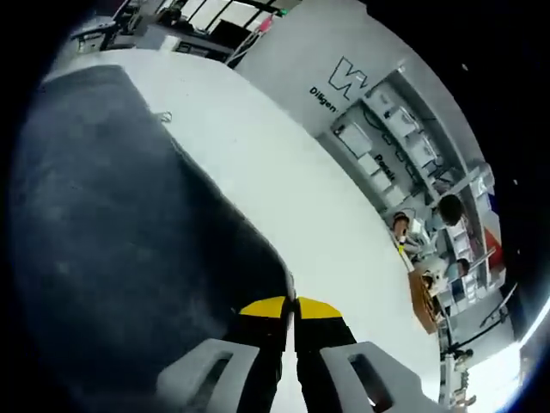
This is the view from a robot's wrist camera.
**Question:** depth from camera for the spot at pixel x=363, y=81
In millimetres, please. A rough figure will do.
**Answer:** 1749 mm.

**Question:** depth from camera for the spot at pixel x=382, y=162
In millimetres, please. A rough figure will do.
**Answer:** 2171 mm.

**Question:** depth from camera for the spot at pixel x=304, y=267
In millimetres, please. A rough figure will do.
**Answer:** 277 mm.

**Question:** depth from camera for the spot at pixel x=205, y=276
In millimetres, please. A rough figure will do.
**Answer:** 159 mm.

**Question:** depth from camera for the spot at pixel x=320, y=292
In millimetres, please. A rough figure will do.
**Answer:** 268 mm.

